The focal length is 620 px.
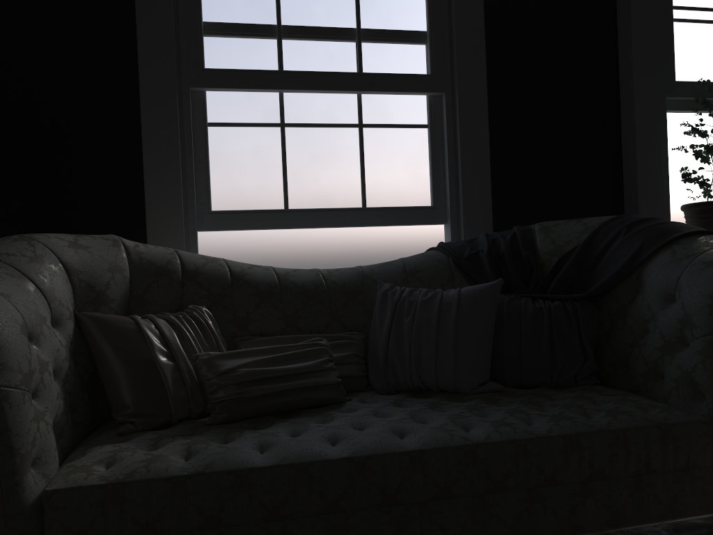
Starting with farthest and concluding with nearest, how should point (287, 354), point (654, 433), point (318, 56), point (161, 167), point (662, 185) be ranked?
point (662, 185) > point (318, 56) > point (161, 167) > point (287, 354) > point (654, 433)

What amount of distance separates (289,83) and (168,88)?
61 cm

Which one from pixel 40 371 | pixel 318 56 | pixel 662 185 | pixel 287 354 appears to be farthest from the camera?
pixel 662 185

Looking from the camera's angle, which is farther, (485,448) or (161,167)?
(161,167)

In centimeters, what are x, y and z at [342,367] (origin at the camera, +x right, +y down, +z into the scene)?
(-6, 35, 246)

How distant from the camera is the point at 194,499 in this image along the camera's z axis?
64.3 inches

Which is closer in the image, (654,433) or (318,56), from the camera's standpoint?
(654,433)

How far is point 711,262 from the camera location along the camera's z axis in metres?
2.12

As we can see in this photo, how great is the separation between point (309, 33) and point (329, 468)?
2.41 meters

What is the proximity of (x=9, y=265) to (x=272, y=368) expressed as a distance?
892 millimetres

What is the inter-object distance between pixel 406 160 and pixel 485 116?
1.63 feet

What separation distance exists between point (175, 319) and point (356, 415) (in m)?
0.77

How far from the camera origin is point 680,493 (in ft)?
6.32

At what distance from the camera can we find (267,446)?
71.4 inches

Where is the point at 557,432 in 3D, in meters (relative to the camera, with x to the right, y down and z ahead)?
(0.61, 0.47, 1.88)

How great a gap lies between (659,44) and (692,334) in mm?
2372

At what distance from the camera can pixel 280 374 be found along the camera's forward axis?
214 cm

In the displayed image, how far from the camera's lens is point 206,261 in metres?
2.66

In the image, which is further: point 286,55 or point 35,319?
point 286,55

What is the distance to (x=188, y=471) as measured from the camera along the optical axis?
5.44 feet

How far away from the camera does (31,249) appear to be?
2086mm

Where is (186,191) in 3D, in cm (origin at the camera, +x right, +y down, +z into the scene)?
(-86, -45, 313)

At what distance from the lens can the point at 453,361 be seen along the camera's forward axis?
7.69ft
